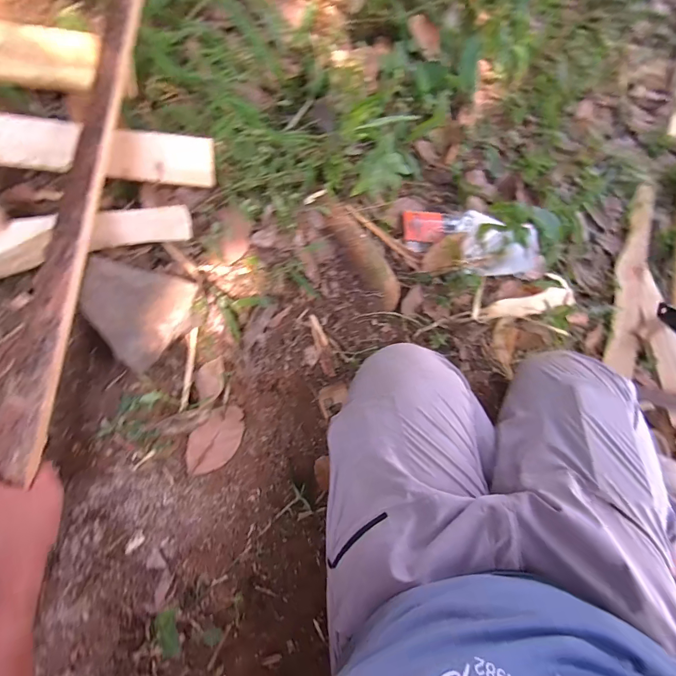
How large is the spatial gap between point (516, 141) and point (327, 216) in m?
0.67

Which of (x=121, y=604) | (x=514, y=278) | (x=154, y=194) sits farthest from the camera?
(x=514, y=278)

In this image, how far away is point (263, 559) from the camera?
0.53m

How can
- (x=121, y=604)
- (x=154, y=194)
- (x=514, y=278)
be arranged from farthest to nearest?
(x=514, y=278) → (x=154, y=194) → (x=121, y=604)

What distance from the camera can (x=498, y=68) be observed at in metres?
1.00

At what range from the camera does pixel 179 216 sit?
1.566 ft

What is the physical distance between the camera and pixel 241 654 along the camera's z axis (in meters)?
0.47

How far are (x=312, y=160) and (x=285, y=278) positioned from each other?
0.19 meters

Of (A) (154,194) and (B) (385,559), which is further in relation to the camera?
(A) (154,194)

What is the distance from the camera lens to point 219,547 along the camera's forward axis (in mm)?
496

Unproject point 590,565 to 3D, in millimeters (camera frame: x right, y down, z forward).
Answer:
(281, 255, 421)

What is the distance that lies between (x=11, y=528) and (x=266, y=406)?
31.6cm

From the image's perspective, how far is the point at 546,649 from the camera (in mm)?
290

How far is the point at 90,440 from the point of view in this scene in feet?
1.53

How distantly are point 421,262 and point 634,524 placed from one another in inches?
21.36

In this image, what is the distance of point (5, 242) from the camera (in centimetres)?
42.2

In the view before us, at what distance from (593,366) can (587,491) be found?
21.7 centimetres

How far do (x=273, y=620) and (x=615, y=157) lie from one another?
144.5 cm

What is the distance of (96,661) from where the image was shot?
41.5cm

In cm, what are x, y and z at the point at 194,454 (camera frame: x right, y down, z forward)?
(-19.3, 15.8, 49.8)

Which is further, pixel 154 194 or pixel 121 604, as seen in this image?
pixel 154 194

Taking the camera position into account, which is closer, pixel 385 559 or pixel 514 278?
pixel 385 559

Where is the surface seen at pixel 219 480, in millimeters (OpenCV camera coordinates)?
(-167, 200, 518)
